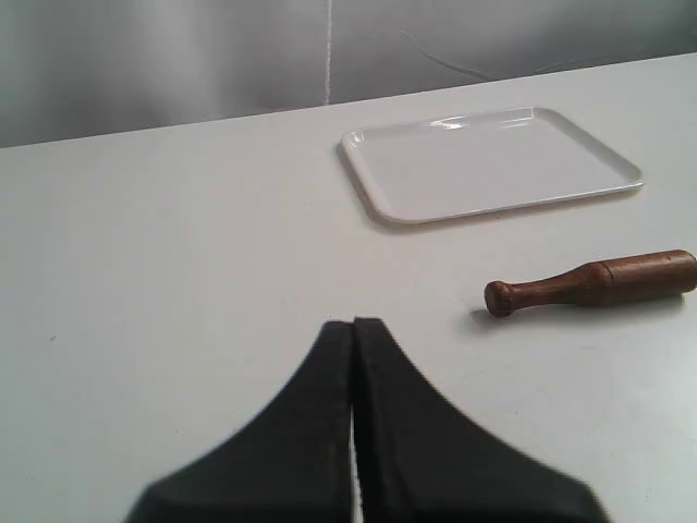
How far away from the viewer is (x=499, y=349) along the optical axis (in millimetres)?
337

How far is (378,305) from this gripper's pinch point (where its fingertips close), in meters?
0.26

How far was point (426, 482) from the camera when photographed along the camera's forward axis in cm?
5.7

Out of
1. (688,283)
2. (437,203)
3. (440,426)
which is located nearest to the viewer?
(440,426)

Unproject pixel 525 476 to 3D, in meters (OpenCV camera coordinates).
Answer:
(0.019, 0.026, 0.059)

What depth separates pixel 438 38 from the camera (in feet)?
2.22

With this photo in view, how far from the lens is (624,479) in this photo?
277 mm

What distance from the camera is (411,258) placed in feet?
1.35

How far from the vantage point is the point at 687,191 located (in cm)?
46.1

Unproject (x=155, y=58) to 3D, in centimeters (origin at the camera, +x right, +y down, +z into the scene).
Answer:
(-22.6, -21.1, 63.8)

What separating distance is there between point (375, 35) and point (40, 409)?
52.4 centimetres

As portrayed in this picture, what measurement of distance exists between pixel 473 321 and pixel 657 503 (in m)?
0.14

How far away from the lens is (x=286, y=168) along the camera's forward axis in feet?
1.79

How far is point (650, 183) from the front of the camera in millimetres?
471

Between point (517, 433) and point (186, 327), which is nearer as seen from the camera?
point (517, 433)

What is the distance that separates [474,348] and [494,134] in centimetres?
27.7

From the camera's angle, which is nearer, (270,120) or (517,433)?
(517,433)

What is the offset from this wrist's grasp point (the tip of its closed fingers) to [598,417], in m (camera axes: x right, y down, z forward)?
(0.139, 0.069, 0.183)

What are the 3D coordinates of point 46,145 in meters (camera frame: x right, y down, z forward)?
(-0.363, -0.111, 0.655)

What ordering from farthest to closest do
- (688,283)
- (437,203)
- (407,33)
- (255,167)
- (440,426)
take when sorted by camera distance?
(407,33) → (255,167) → (437,203) → (688,283) → (440,426)

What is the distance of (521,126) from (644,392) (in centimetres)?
31.6

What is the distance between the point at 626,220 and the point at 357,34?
384 mm

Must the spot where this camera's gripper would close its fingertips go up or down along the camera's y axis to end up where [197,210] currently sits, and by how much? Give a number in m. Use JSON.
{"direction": "up", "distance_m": 0.057}

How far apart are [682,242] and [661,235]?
1.4cm

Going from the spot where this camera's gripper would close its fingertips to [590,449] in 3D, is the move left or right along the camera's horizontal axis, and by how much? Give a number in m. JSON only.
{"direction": "right", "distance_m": 0.129}

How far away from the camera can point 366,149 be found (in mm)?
547

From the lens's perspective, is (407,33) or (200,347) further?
(407,33)
